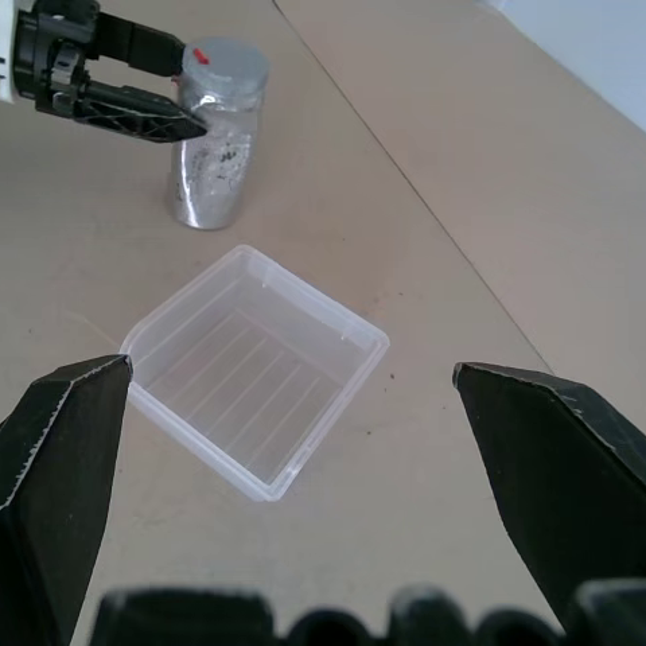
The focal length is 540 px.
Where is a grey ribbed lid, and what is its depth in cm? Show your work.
Position in the image: (228, 67)
Edges: (183, 67), (268, 67)
Span in the image = 268 - 183 = 85 px
Actual span: about 4.9 cm
Depth = focal length * actual span / span in the image = 540 * 4.9 / 85 = 31.1 cm
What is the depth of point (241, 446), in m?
0.278
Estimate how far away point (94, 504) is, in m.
0.083
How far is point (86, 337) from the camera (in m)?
0.302
